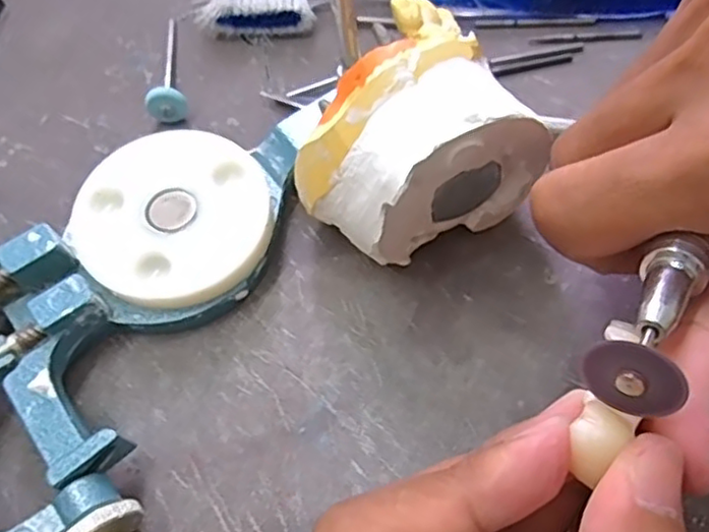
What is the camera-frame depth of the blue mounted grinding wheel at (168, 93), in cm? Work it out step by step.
Opposite edges: (169, 20), (182, 124)
Actual size across the view ≈ 3.6 cm
Size in pixels = √((182 - 169)² + (124 - 20)²) = 105 px
Focal length ≈ 660 px
Distance = focal length · actual size / size in pixels = 660 · 3.6 / 105 = 22.6 cm
